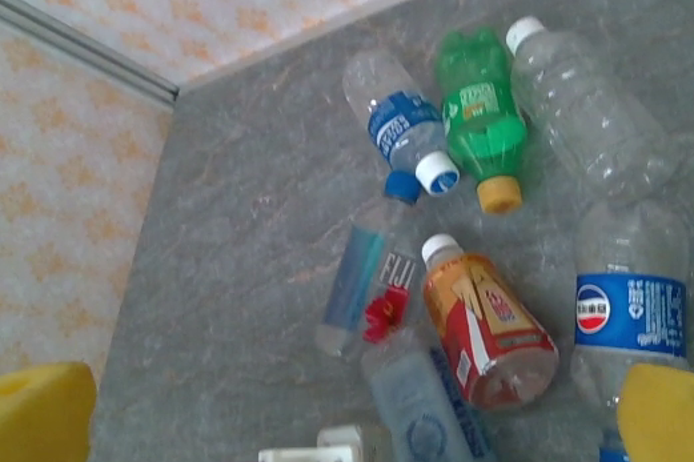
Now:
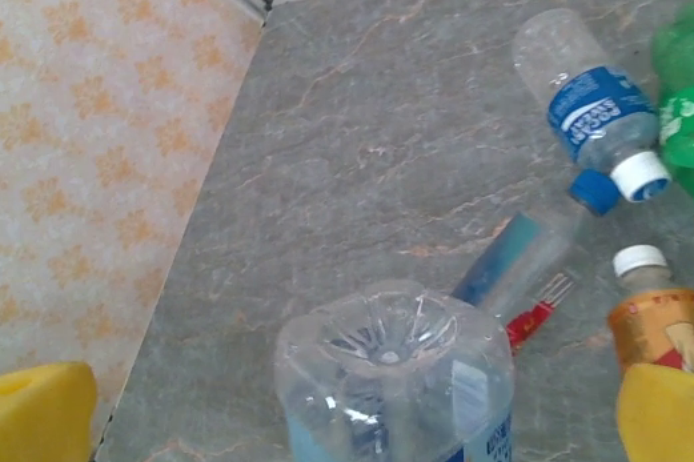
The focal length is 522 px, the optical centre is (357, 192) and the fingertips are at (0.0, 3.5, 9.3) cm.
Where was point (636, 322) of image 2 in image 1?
[433, 291]
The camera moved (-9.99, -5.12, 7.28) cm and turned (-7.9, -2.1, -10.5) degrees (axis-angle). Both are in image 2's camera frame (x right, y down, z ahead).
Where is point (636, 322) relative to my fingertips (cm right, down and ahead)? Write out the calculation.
Match in image 1: (433, 291)
Lens distortion: small
Corrected for the turn = (433, 291) rotated by (7.9, 2.1, 10.5) degrees = (438, 232)
Parallax in x = 438 - 636 = -198 px
Pixels from centre = 438 - 357 = 81 px
Depth = (focal length · move right - pixels from centre · move ahead) / parallax = (522 · (-9.99) - 81 · 7.28) / (-198) = (-5214.78 - 589.68) / (-198) = -5804.46 / (-198) = 29.3 cm
Right of the camera ≈ 15.8 cm
Down from the camera ≈ 7.4 cm
From the fingertips = (right, down, depth) - fingertips = (15.8, 7.4, 29.3) - (0.0, 3.5, 9.3) = (15.8, 3.9, 20.0) cm
Would closing now pinch that exact spot? no
